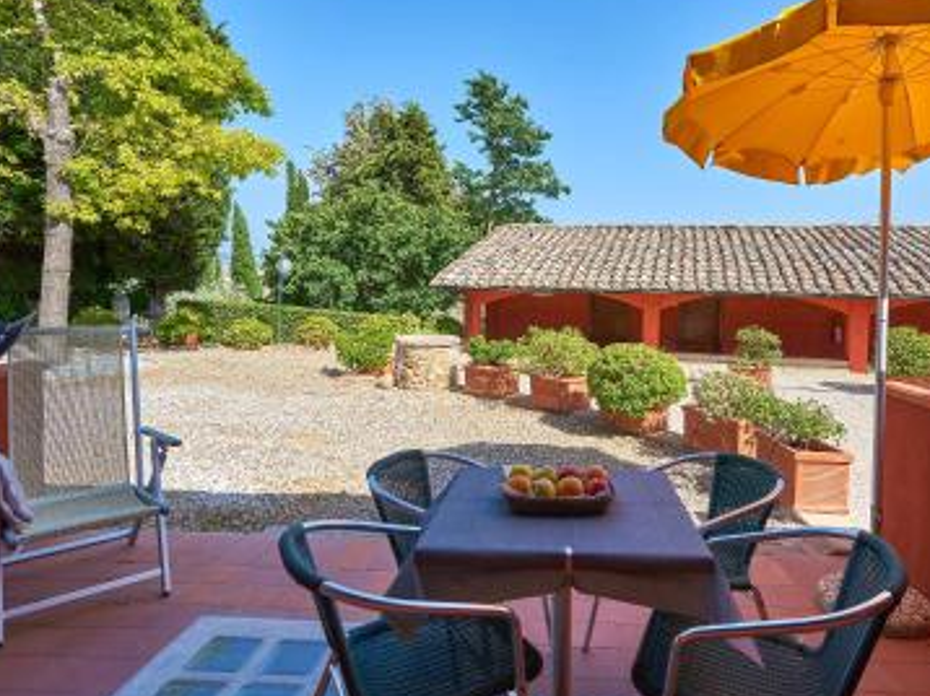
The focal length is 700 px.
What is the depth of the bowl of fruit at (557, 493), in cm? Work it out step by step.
Opposite edges: (501, 490), (613, 491)
True size ≈ 34.0 cm
Apparent size = √((613 − 501)² + (491 − 490)²) = 112 px
Distance = focal length × true size ÷ apparent size = 700 × 34.0 ÷ 112 = 212.5 cm
